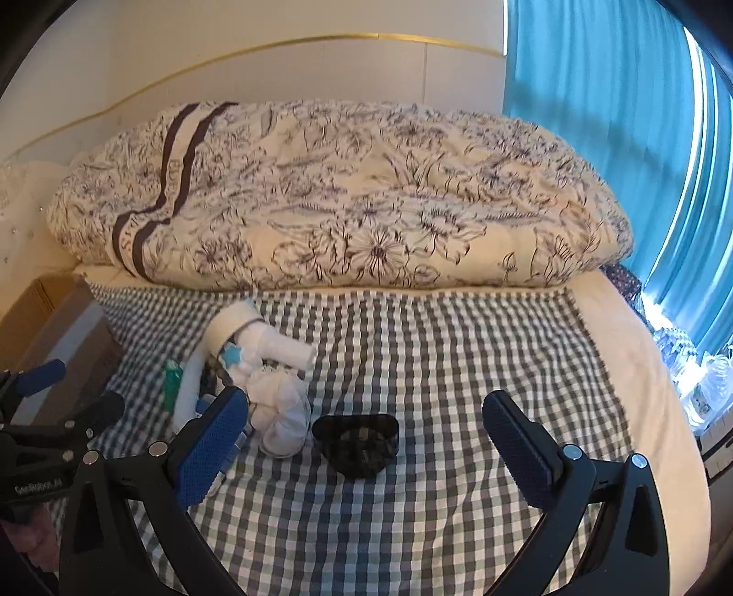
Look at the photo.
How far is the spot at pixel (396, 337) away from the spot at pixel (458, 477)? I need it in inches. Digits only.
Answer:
7.0
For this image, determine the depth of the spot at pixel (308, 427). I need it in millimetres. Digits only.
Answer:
249
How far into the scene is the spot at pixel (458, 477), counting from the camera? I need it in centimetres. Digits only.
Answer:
21.2
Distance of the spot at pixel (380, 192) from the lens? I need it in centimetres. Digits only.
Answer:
47.9
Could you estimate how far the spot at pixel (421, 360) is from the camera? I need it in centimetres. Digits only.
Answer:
31.7
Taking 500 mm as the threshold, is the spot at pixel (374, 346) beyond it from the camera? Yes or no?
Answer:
No
